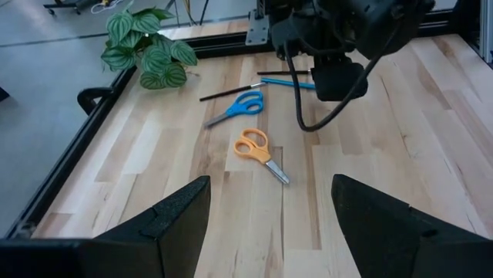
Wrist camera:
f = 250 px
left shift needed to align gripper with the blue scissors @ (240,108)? Yep.
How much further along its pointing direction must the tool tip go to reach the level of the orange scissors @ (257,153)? 254 mm.
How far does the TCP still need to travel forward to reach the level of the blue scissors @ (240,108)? 348 mm.
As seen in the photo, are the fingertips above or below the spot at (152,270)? Above.
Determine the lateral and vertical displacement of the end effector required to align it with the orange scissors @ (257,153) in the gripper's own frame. 2 mm right, 91 mm down.
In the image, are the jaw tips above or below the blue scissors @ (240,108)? Below.
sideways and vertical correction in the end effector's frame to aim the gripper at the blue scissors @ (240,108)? 26 mm left, 43 mm down.
